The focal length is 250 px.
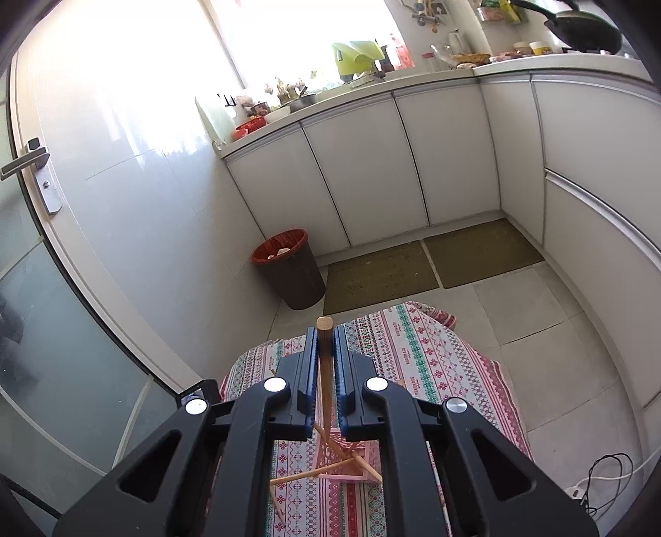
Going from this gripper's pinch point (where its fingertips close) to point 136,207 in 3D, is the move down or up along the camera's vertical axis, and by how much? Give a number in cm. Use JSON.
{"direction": "up", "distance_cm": 22.4}

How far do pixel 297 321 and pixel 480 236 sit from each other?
0.952 metres

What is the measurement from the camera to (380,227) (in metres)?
1.181

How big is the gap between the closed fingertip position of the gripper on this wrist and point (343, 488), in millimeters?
352

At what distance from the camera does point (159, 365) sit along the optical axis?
1.420 ft

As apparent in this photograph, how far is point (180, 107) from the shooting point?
2.499ft

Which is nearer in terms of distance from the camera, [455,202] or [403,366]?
[403,366]

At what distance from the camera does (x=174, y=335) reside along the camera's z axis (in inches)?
24.24

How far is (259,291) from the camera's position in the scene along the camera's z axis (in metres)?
1.115

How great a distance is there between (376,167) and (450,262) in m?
0.515

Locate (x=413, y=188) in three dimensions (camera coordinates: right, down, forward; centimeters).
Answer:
(38.7, -37.5, 104.3)

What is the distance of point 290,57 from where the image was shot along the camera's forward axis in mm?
1173

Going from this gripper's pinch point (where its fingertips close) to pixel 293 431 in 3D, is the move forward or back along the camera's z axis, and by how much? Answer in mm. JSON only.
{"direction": "back", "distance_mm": 65}

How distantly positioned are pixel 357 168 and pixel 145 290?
3.008 feet

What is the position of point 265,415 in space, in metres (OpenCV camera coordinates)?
(-0.017, 0.040, 0.062)

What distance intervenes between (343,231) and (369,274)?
0.240 metres

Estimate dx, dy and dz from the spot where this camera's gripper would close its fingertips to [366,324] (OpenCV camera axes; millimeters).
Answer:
(90, 81, 433)

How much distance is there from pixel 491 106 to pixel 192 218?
1.249 meters

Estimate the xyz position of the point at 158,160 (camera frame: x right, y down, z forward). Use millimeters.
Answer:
(-561, -379, 657)

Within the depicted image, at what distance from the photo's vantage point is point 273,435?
0.209 feet

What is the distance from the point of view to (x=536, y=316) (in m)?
0.622

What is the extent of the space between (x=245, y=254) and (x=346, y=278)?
1.598ft

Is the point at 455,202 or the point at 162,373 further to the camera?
the point at 455,202

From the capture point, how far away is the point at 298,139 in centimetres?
96.4

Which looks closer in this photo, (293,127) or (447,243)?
(293,127)

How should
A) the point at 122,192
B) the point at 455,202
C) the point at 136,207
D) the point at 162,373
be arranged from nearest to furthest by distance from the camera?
the point at 162,373
the point at 122,192
the point at 136,207
the point at 455,202

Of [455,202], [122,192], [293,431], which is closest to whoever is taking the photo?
[293,431]
